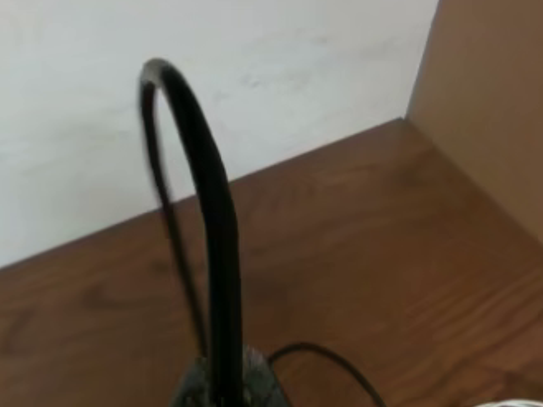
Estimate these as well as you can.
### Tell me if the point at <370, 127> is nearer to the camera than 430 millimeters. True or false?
false

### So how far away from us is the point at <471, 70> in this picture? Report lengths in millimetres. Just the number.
618

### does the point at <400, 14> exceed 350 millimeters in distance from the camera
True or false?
true

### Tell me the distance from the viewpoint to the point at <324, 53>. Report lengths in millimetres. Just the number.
589

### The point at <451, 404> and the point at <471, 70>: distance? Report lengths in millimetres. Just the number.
356

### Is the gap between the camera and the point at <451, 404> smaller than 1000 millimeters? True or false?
true

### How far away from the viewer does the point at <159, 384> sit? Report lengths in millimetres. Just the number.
483

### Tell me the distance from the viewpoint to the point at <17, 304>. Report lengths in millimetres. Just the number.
526

